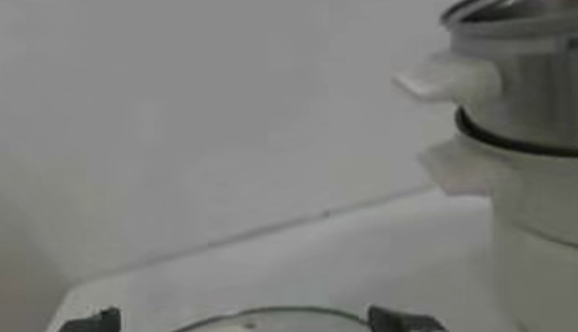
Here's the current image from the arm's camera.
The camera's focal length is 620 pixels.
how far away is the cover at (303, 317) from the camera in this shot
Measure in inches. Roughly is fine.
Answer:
21 in.
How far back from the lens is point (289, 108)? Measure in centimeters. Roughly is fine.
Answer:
70 cm.
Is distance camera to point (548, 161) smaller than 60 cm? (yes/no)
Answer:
Yes.
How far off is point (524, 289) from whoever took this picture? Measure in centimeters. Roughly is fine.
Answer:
41 cm.
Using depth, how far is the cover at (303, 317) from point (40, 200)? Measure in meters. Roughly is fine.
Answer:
0.37 m.
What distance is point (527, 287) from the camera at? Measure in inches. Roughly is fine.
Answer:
16 in.
